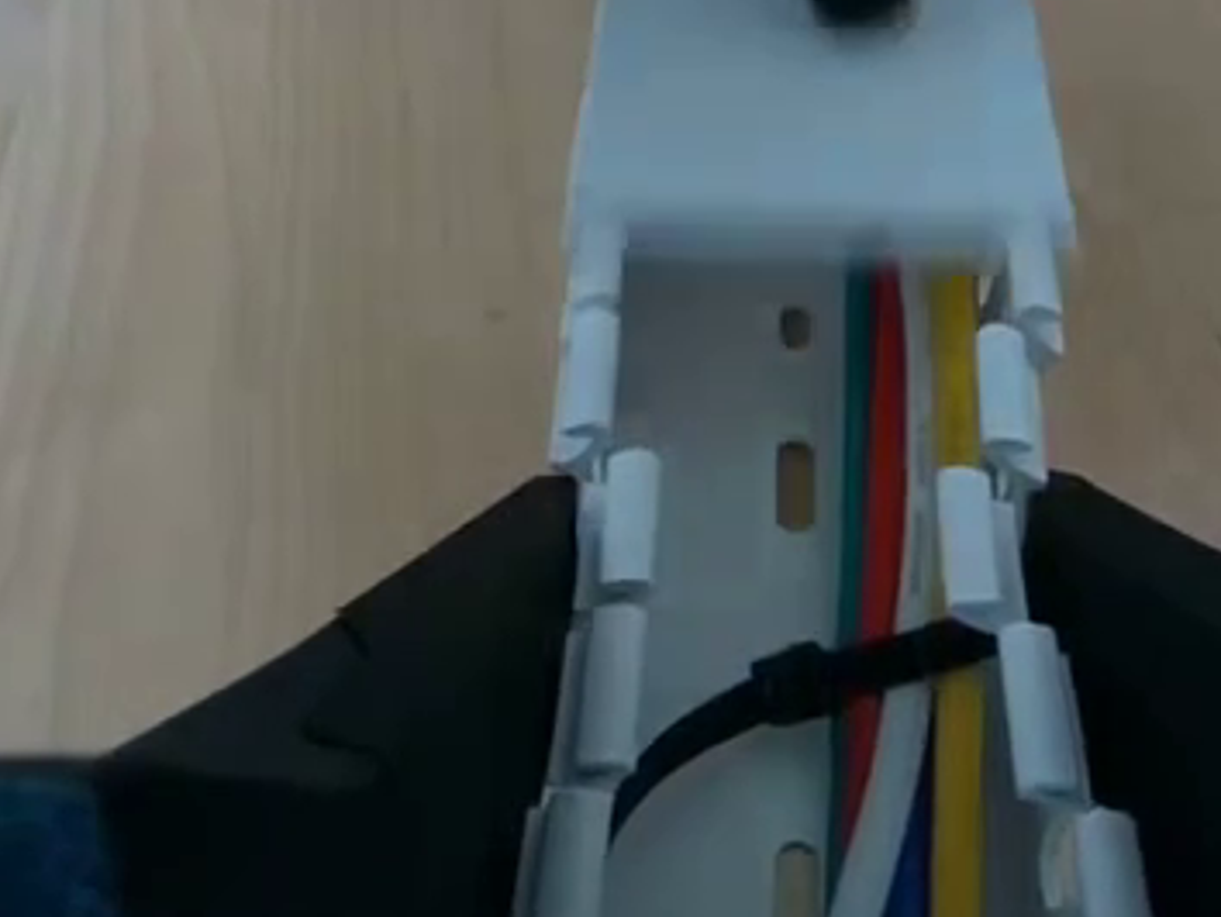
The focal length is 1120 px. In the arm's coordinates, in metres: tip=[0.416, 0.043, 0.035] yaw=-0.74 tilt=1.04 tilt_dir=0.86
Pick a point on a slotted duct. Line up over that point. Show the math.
Slotted duct: pixel (788, 442)
Where the gripper would land: (812, 621)
Gap right in the image ~ -0.001 m
Gap up in the image ~ 0.022 m
Image right, in the arm's axes = (cos(yaw), sin(yaw)) = (cos(-0.74), sin(-0.74)) = (0.738, -0.674)
Image up, in the arm's axes = (-sin(yaw), cos(yaw)) = (0.674, 0.738)
Move = gap right * image right + gap up * image up = -0.001 * (0.738, -0.674) + 0.022 * (0.674, 0.738) = (0.014, 0.017) m
New position = tip + move = (0.416, 0.043) + (0.014, 0.017) = (0.430, 0.060) m
Distance to move = sqrt(0.014**2 + 0.017**2) = 0.022 m
Lined up before moving (within 0.02 m)? 0.022 >= 0.02, so no
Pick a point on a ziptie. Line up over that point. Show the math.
Ziptie: pixel (788, 691)
Where the gripper would land: (812, 621)
Gap right in the image ~ -0.003 m
Gap up in the image ~ -0.009 m
Image right, in the arm's axes = (cos(yaw), sin(yaw)) = (cos(-0.74), sin(-0.74)) = (0.738, -0.674)
Image up, in the arm's axes = (-sin(yaw), cos(yaw)) = (0.674, 0.738)
Move = gap right * image right + gap up * image up = -0.003 * (0.738, -0.674) + (-0.009) * (0.674, 0.738) = (-0.008, -0.005) m
New position = tip + move = (0.416, 0.043) + (-0.008, -0.005) = (0.408, 0.038) m
Distance to move = sqrt((-0.008)**2 + (-0.005)**2) = 0.009 m
Lined up before moving (within 0.02 m)? 0.009 < 0.02, so yes
